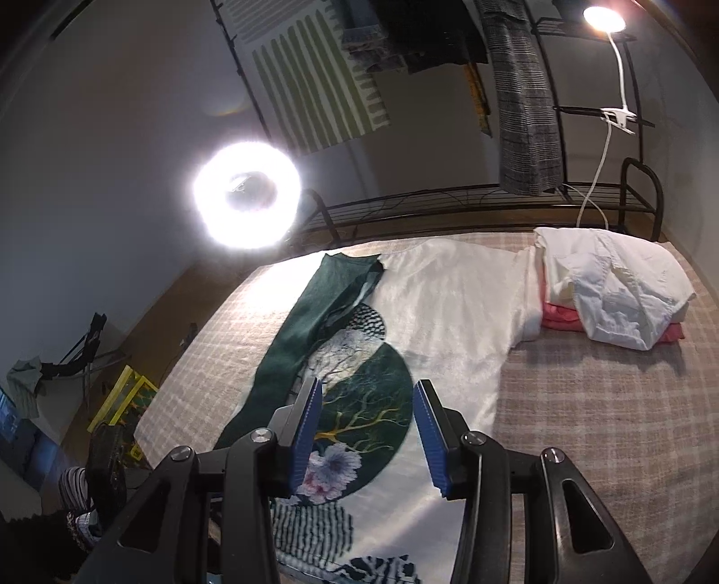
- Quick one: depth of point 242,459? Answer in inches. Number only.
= 2.7
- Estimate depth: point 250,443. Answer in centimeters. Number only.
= 7.5
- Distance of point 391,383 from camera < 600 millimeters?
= Yes
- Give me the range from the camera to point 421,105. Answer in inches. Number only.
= 46.1
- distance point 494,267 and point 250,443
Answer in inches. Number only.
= 16.5
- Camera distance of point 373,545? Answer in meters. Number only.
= 0.187
